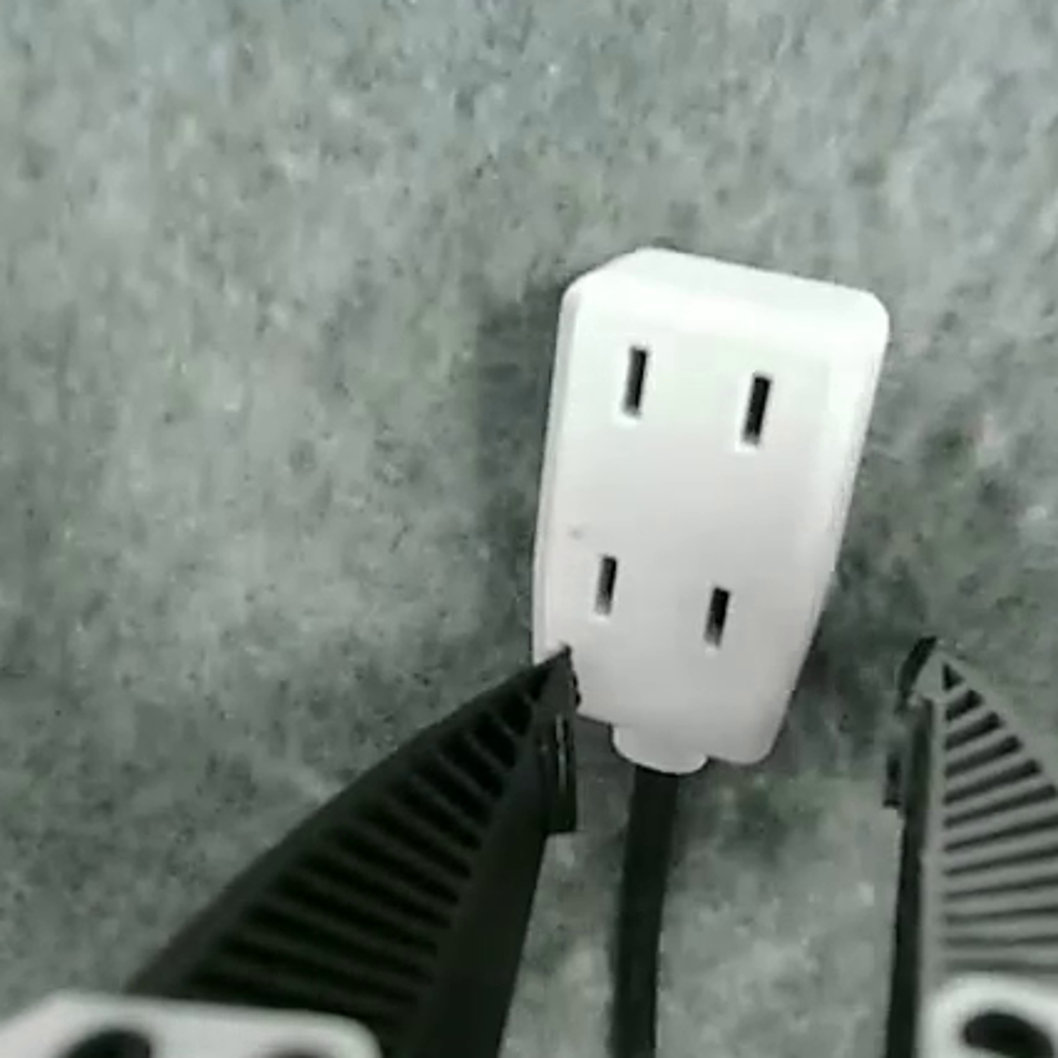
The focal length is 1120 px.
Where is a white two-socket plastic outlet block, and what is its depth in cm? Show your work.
Location: (699, 520)
Edges: (539, 485), (840, 546)
Apparent size = √((840 − 539)² + (546 − 485)²) = 307 px
True size ≈ 3.2 cm
Depth = focal length × true size / apparent size = 1120 × 3.2 / 307 = 11.7 cm
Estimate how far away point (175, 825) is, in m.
0.147
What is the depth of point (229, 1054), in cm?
7.2
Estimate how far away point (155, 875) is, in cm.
14.9
